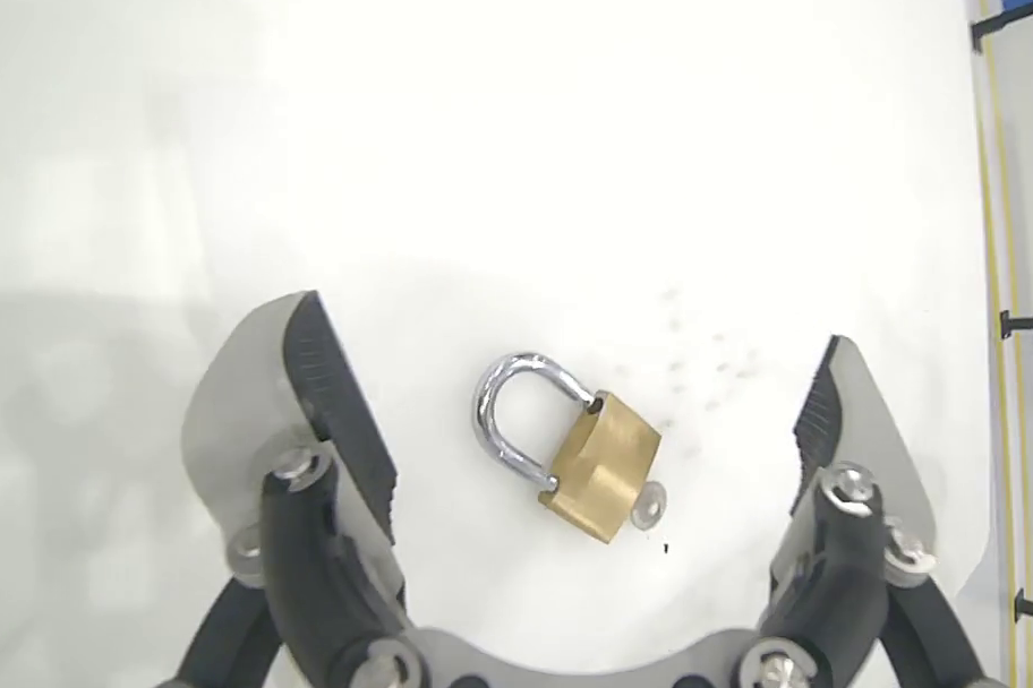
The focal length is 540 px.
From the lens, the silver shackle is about 7.0 in away.
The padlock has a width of 1.6 in.
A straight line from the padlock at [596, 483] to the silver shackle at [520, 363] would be 1.9 in long.
